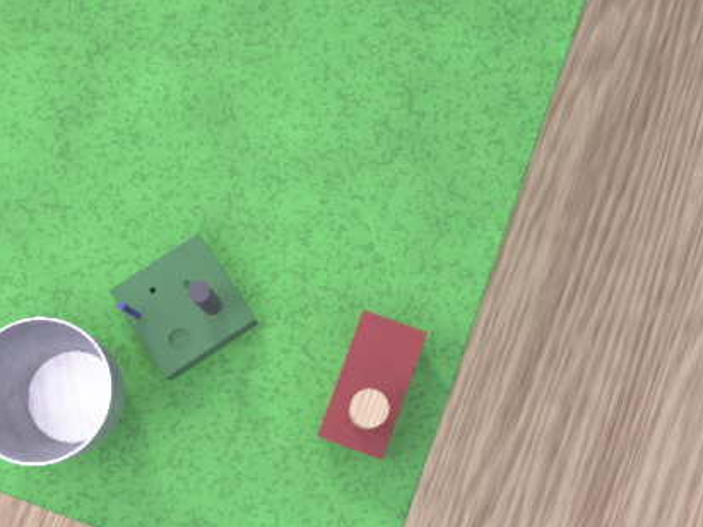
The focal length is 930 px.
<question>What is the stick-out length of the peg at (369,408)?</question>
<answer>around 7cm</answer>
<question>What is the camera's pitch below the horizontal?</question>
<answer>around 79°</answer>
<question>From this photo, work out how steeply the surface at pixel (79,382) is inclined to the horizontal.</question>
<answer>around 0°</answer>
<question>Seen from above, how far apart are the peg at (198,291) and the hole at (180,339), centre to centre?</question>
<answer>around 3cm</answer>
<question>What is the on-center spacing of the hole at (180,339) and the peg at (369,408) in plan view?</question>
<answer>around 14cm</answer>
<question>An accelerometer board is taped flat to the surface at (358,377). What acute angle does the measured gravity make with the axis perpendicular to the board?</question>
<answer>around 0°</answer>
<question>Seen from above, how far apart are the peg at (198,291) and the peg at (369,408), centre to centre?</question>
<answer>around 13cm</answer>
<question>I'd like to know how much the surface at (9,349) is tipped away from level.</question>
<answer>around 84°</answer>
